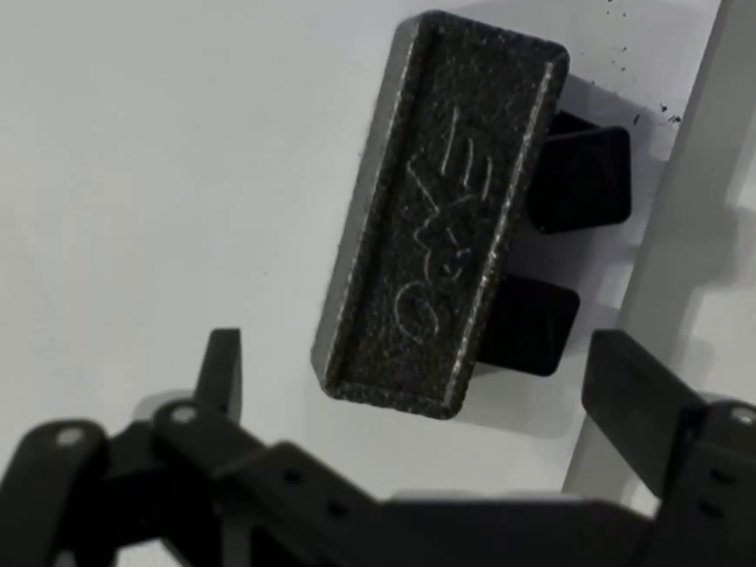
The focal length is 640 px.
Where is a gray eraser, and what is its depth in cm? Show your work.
Pixel: (443, 219)
Edge pixels: (383, 406), (488, 24)
Size in the image = √((488 - 383)² + (406 - 24)²) = 396 px
True size ≈ 12.5 cm
Distance from the camera = focal length · true size / size in the image = 640 · 12.5 / 396 = 20.2 cm
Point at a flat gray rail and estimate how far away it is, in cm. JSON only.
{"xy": [704, 158], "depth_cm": 26.3}
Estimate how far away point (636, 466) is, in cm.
13.6
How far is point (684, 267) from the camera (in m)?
0.273
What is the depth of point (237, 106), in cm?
21.9
